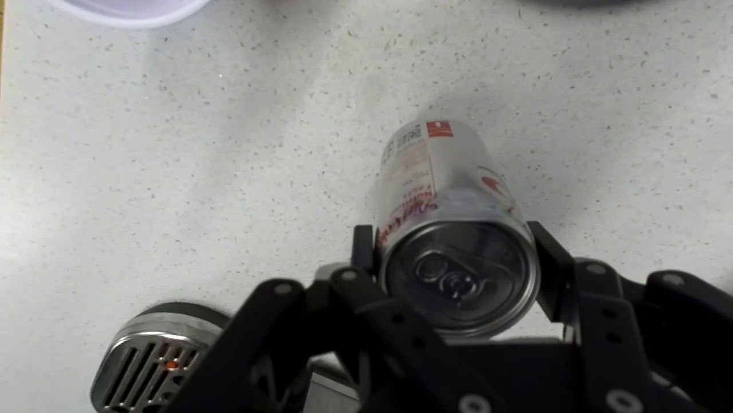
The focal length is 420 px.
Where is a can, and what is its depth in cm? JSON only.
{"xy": [459, 268], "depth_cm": 14.6}
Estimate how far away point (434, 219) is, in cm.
13.9
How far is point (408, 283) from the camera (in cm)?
15.0
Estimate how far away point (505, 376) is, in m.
0.084
